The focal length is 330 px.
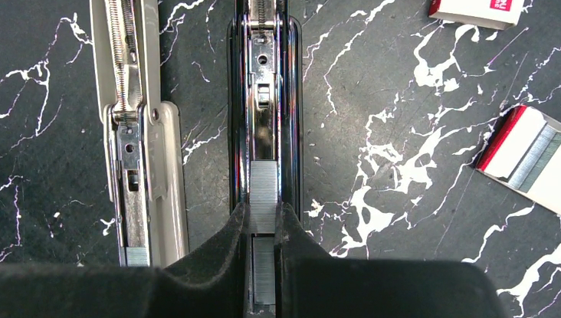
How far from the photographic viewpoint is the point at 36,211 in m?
0.191

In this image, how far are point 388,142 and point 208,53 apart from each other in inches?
4.19

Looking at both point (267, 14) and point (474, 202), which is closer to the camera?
point (267, 14)

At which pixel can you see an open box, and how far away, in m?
(547, 164), 0.171 m

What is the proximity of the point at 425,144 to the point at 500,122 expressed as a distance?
0.134ft

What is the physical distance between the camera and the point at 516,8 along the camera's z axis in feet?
0.514

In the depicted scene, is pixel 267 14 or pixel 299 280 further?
pixel 267 14

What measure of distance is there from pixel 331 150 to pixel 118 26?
11.9 cm

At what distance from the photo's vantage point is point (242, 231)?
10.8 cm

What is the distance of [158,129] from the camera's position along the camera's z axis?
0.165 metres

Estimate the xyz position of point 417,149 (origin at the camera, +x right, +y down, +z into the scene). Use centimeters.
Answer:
(7.4, -0.5, 17.9)

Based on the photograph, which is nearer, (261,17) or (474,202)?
(261,17)

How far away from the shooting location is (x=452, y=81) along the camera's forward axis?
17.3 cm

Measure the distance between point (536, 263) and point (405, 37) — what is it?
15.0 centimetres

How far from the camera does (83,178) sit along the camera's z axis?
0.187 metres

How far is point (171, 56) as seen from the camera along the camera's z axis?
175 millimetres

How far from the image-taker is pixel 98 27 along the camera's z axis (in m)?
0.150

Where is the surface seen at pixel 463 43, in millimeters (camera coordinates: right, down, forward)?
(94, -59, 170)

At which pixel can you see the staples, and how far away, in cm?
[264,181], 15.4 cm
